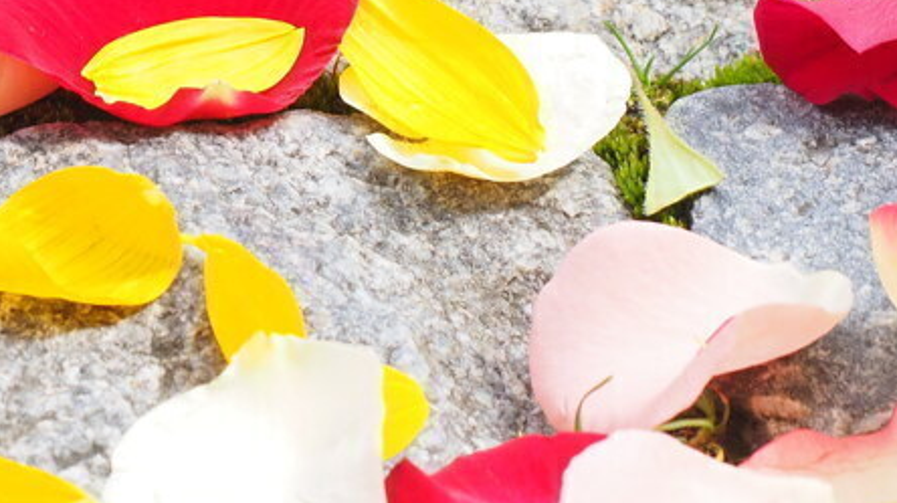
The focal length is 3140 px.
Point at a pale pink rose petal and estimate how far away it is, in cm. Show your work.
Location: (665, 322)
Opposite edges: (532, 356), (847, 281)
Apparent size = √((847 - 532)² + (356 - 281)²) = 324 px
True size ≈ 4.1 cm
Depth = focal length · true size / apparent size = 3140 · 4.1 / 324 = 39.7 cm
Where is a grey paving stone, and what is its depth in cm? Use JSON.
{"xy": [61, 390], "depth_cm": 40.6}
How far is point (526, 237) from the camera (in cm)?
43.2
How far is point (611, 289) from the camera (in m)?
0.40
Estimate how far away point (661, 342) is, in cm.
40.1
